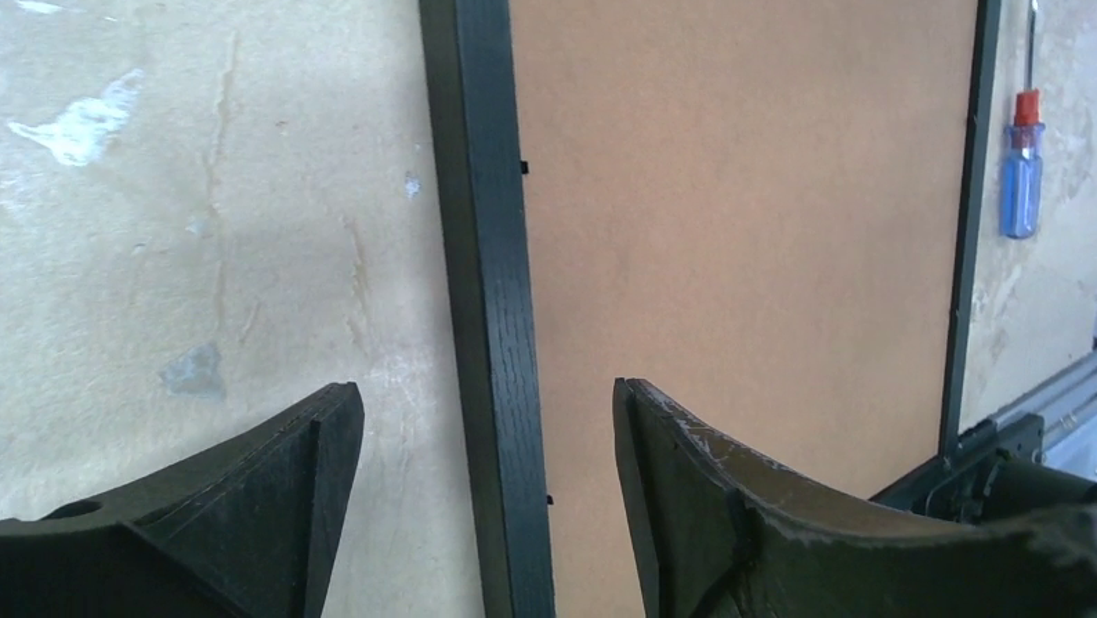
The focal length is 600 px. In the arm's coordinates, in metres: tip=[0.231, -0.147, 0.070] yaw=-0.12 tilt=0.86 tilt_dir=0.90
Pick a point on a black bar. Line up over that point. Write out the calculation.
Black bar: at (509, 515)
Going straight down, the gripper lands at: (401, 346)
Offset right in the picture ≈ 0.029 m
Offset up in the picture ≈ -0.059 m
Picture right, in the arm's axes = (cos(yaw), sin(yaw)) = (cos(-0.12), sin(-0.12)) = (0.993, -0.120)
Picture up, in the arm's axes = (-sin(yaw), cos(yaw)) = (0.120, 0.993)
Move = offset right * picture right + offset up * picture up = 0.029 * (0.993, -0.120) + (-0.059) * (0.120, 0.993) = (0.022, -0.062) m
Goal = tip + move = (0.231, -0.147) + (0.022, -0.062) = (0.253, -0.209) m
Length of the move = sqrt(0.022^2 + (-0.062)^2) = 0.066 m
Lined up before moving (within 0.02 m)? 0.066 >= 0.02, so no
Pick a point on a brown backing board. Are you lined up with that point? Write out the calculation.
Brown backing board: at (745, 85)
Going straight down, the gripper lands at: (401, 346)
Offset right in the picture ≈ 0.141 m
Offset up in the picture ≈ 0.098 m
Picture right, in the arm's axes = (cos(yaw), sin(yaw)) = (cos(-0.12), sin(-0.12)) = (0.993, -0.120)
Picture up, in the arm's axes = (-sin(yaw), cos(yaw)) = (0.120, 0.993)
Move = offset right * picture right + offset up * picture up = 0.141 * (0.993, -0.120) + 0.098 * (0.120, 0.993) = (0.152, 0.080) m
Goal = tip + move = (0.231, -0.147) + (0.152, 0.080) = (0.383, -0.067) m
Length of the move = sqrt(0.152^2 + 0.080^2) = 0.172 m
Lined up (within 0.02 m)? 0.172 >= 0.02, so no
